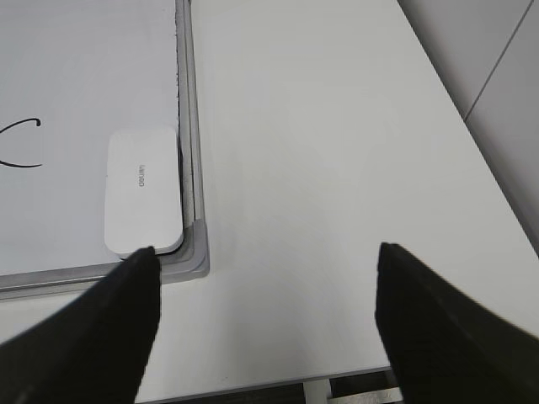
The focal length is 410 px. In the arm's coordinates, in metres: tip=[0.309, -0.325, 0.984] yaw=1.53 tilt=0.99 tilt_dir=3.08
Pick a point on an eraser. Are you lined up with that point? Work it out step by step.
Eraser: at (141, 191)
Going straight down, the gripper lands at: (253, 380)
Offset right in the image ≈ -0.097 m
Offset up in the image ≈ 0.146 m
Image right, in the arm's axes = (cos(yaw), sin(yaw)) = (cos(1.53), sin(1.53)) = (0.041, 0.999)
Image up, in the arm's axes = (-sin(yaw), cos(yaw)) = (-0.999, 0.041)
Move = offset right × image right + offset up × image up = -0.097 × (0.041, 0.999) + 0.146 × (-0.999, 0.041) = (-0.150, -0.091) m
Goal = tip + move = (0.309, -0.325) + (-0.150, -0.091) = (0.159, -0.416) m
Distance to move = √((-0.150)² + (-0.091)²) = 0.175 m
Lined up (within 0.02 m)? 0.175 ≥ 0.02, so no
